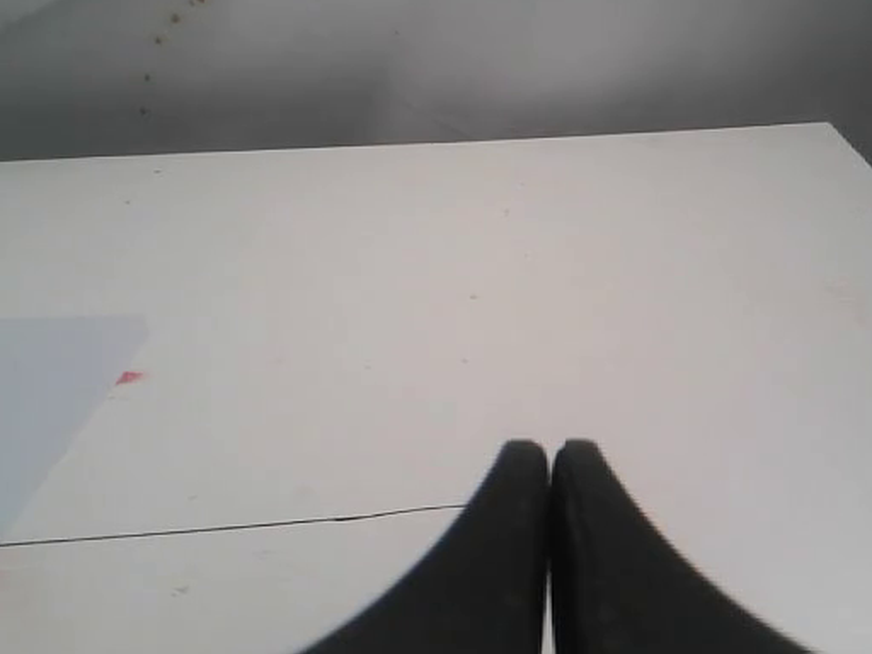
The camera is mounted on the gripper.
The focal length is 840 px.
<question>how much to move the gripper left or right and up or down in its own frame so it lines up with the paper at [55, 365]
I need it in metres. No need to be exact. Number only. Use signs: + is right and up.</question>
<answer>[-0.25, -0.11]</answer>
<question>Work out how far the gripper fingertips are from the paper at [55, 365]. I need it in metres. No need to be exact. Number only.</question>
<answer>0.40</answer>
